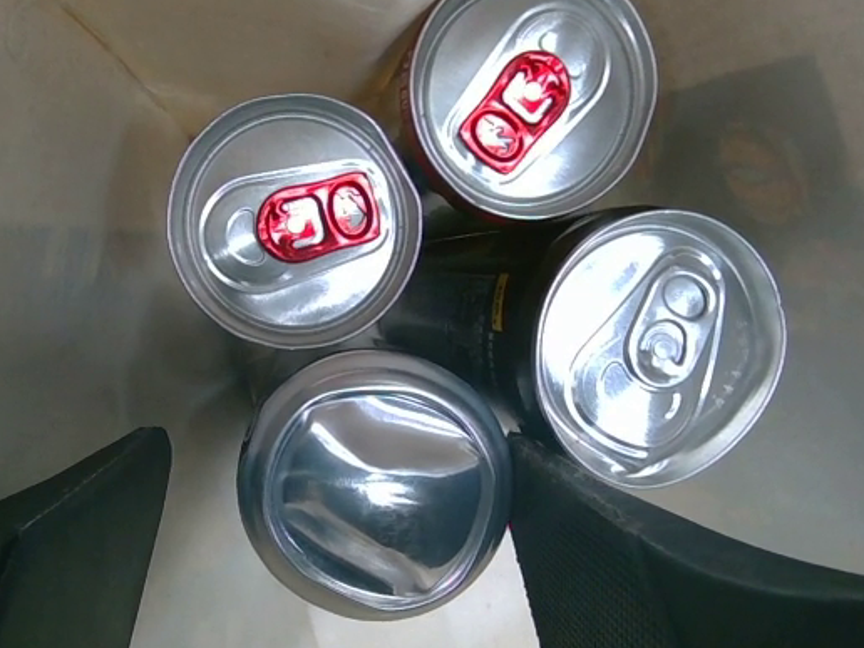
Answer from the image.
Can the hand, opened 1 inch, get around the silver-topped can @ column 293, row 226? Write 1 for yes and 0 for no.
0
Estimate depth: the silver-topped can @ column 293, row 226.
5.2 inches.
